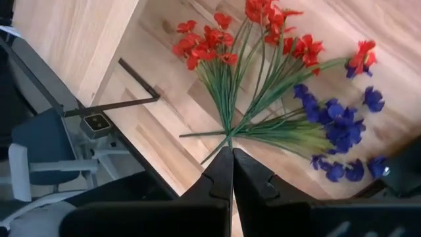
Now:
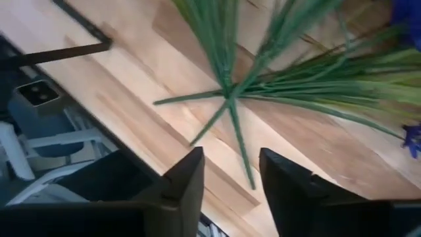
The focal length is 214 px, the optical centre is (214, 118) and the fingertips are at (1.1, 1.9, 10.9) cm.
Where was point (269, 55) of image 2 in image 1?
[251, 115]
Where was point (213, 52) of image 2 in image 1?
[223, 110]
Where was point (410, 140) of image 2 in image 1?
[315, 162]
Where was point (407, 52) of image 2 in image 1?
[309, 121]
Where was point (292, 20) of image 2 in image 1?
[262, 100]
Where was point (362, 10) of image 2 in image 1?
[292, 100]
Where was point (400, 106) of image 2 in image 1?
[310, 145]
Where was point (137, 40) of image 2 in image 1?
[176, 98]
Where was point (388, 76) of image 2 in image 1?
[303, 131]
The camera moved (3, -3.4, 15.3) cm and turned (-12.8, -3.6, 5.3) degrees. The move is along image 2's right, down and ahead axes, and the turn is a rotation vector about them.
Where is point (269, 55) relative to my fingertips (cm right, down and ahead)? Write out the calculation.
Match in image 1: (251, 115)
Lens distortion: small
With the camera's turn undone = (251, 115) rotated by (12.8, 3.6, -5.3) degrees = (264, 62)
Parallax in y = 62 - 55 = 7 px, too small to triangulate
Depth: about 17.7 cm
Right of the camera = (x - centre x) * depth / focal length = (269 - 214) * 17.7 / 214 = 4.5 cm
Down from the camera = (y - centre y) * depth / focal length = (55 - 118) * 17.7 / 214 = -5.2 cm
Offset = (right, down, depth) - fingertips = (4.5, -5.2, 17.7) - (1.1, 1.9, 10.9) = (3.4, -7.1, 6.8) cm
Is that point where the fingertips would close? no
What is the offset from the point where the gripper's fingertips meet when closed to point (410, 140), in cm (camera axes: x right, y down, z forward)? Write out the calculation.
Match in image 1: (315, 162)
Lens distortion: small
With the camera's turn undone = (315, 162) rotated by (12.8, 3.6, -5.3) degrees = (332, 104)
Parallax in x = 332 - 410 = -78 px
Pixels from centre = 332 - 214 = 118 px
Depth = (focal length * move right - pixels from centre * move ahead) / parallax = (214 * 3 - 118 * 15.3) / (-78) = (642 - 1805.4) / (-78) = -1163.4 / (-78) = 14.9 cm
Right of the camera: about 13.8 cm
Down from the camera: about 1.6 cm
Offset = (right, down, depth) - fingertips = (13.8, 1.6, 14.9) - (1.1, 1.9, 10.9) = (12.7, -0.3, 4.0) cm
Is that point where the fingertips would close? no
